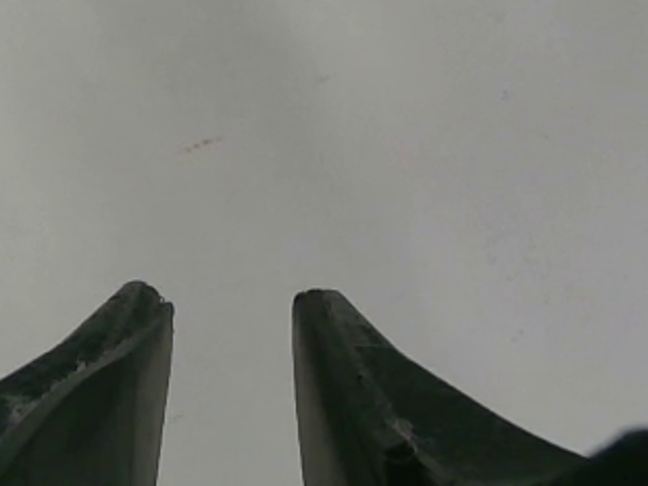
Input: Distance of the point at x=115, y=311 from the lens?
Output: 12.1 cm
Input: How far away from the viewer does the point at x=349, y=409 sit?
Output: 8.7 cm
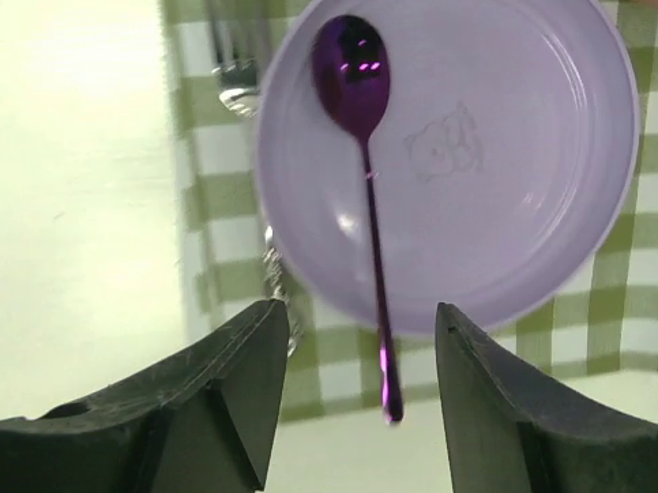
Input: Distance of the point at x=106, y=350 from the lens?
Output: 30.4 cm
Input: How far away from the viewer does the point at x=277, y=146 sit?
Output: 25.8 cm
